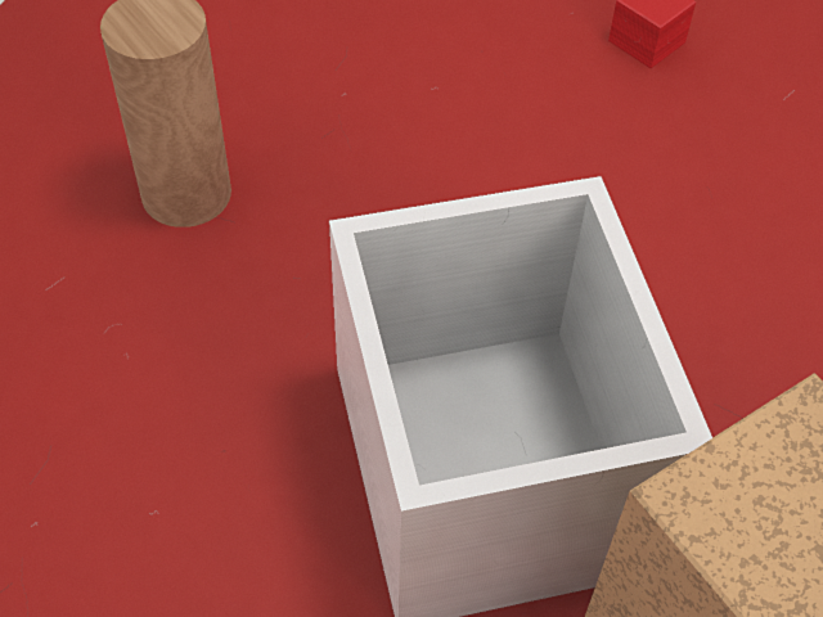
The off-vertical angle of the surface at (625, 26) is 0°.
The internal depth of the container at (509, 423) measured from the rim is 7.1 centimeters.
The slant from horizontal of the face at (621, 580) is 90°.
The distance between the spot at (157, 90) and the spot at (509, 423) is 15.4 centimeters.
